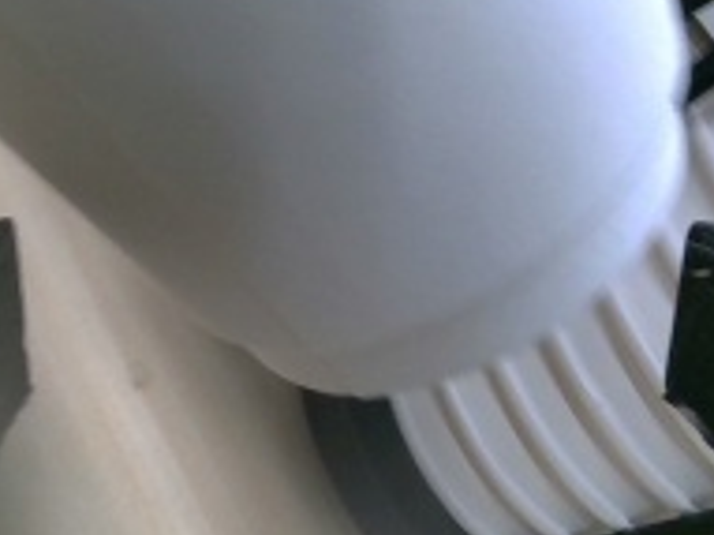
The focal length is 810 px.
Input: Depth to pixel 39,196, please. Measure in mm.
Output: From the viewpoint of this photo, pixel 39,196 is 166 millimetres away.
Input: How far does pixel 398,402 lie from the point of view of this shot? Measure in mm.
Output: Measured from the camera, pixel 398,402 is 188 millimetres away.
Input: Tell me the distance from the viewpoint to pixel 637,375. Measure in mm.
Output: The depth of pixel 637,375 is 161 millimetres.
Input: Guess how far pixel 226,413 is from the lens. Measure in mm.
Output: Along the camera's viewing axis, pixel 226,413 is 174 millimetres out.
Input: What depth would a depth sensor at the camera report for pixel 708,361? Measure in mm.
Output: Seen from the camera, pixel 708,361 lies at a depth of 95 millimetres.
